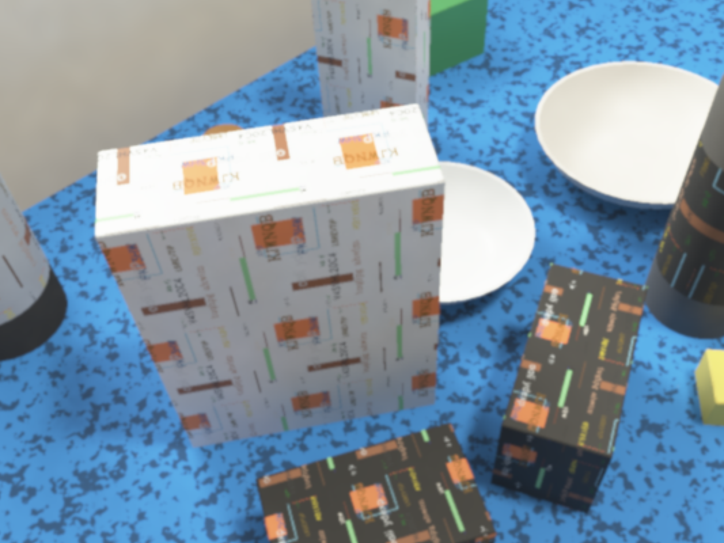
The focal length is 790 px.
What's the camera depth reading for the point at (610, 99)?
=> about 0.726 metres
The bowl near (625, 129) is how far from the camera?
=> about 0.717 metres
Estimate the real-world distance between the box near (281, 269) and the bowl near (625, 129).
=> about 0.431 metres
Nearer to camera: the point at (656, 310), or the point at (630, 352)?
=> the point at (630, 352)
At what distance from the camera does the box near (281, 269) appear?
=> about 0.414 metres
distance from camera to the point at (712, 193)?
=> about 0.484 metres
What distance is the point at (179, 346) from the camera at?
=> about 0.448 metres
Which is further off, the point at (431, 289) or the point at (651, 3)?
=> the point at (651, 3)
